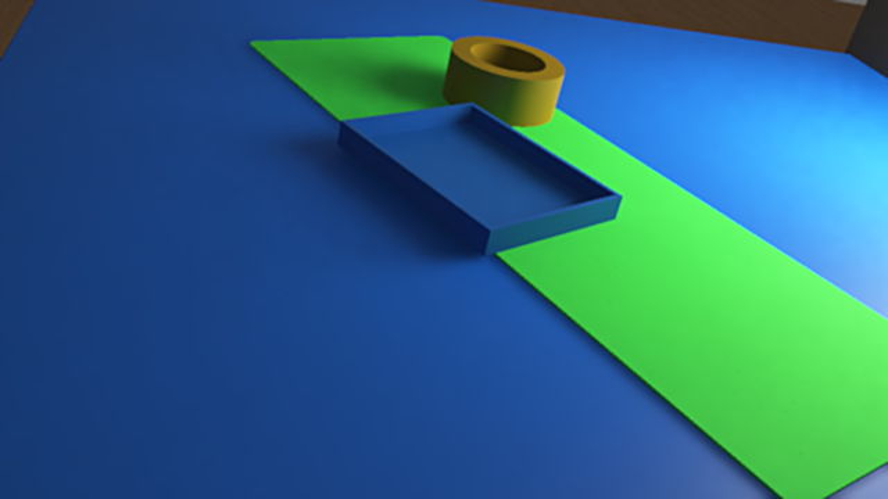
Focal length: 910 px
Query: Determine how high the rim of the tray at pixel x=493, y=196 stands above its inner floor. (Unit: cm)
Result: 1.7 cm
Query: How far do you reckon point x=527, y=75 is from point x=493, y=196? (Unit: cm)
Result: 18.4 cm
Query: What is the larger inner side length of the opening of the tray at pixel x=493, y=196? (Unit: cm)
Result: 17.8 cm
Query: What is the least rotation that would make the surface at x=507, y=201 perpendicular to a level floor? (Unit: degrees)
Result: 90 degrees
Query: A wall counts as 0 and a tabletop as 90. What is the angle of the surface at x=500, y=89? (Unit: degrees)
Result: 0 degrees
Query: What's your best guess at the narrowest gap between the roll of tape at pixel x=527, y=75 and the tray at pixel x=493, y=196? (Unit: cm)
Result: 2.0 cm
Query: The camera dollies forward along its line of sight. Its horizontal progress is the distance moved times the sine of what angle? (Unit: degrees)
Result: 60 degrees
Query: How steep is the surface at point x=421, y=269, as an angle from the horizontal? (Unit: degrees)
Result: 0 degrees
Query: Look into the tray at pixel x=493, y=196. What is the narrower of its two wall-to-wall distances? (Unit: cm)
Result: 13.9 cm
